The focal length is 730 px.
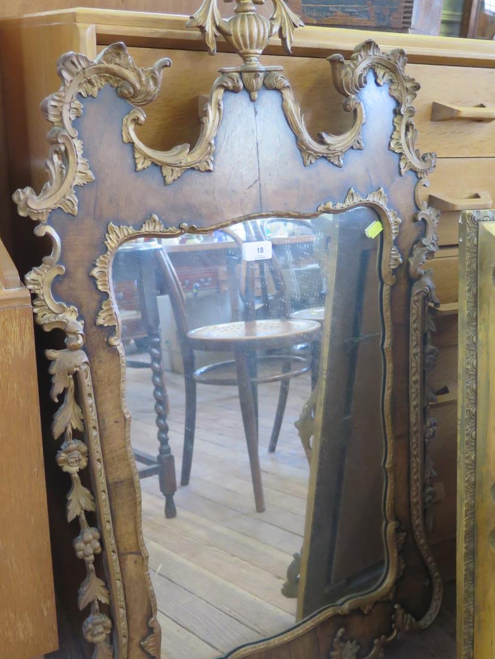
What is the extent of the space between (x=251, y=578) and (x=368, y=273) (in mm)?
550

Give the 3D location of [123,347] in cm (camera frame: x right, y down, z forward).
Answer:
(-17, 3, 103)

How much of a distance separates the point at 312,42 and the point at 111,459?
0.70 meters

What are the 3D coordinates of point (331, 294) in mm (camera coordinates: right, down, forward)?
(139, -58, 1202)

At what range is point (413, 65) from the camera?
1.29 metres

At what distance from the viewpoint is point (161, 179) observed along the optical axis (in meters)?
1.01

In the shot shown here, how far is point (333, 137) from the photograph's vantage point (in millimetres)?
1128

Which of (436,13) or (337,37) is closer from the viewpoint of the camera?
(337,37)

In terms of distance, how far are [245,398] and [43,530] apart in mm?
358

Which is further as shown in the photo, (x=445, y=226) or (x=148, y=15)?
(x=445, y=226)

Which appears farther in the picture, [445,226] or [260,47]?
[445,226]

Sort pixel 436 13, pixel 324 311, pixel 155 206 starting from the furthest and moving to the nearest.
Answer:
pixel 436 13 > pixel 324 311 > pixel 155 206

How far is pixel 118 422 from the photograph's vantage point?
40.6 inches

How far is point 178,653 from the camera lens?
1.13 m

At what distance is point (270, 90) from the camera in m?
1.07

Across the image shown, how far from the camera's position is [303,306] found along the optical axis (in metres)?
1.17

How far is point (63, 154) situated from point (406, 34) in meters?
0.65

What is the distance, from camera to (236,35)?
40.5 inches

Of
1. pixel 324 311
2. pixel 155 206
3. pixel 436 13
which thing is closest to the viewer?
pixel 155 206

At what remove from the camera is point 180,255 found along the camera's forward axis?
1057 millimetres

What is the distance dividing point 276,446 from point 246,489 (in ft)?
0.29

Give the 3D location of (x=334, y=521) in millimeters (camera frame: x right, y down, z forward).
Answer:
(156, 345, 1284)

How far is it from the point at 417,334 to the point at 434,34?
0.64 meters
